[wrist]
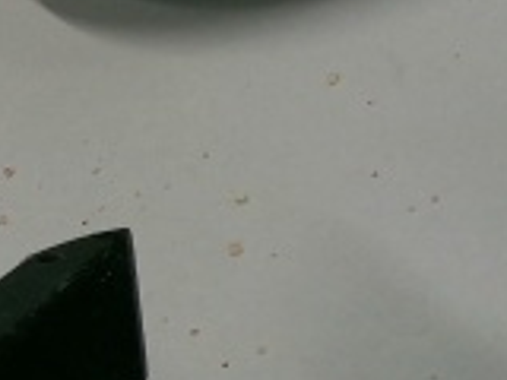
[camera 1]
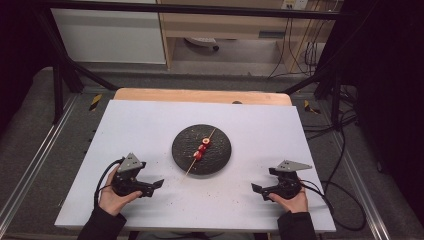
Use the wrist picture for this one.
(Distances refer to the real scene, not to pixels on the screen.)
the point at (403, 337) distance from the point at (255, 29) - 10.6 cm
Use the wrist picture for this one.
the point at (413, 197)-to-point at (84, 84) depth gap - 6.5 cm
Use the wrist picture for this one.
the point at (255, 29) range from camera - 19.9 cm
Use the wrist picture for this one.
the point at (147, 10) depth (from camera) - 22.3 cm
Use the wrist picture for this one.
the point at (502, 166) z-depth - 14.1 cm
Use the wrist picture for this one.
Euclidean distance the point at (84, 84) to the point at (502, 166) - 12.4 cm
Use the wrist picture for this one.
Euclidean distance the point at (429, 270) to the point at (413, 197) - 1.9 cm
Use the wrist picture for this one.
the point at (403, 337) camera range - 12.8 cm
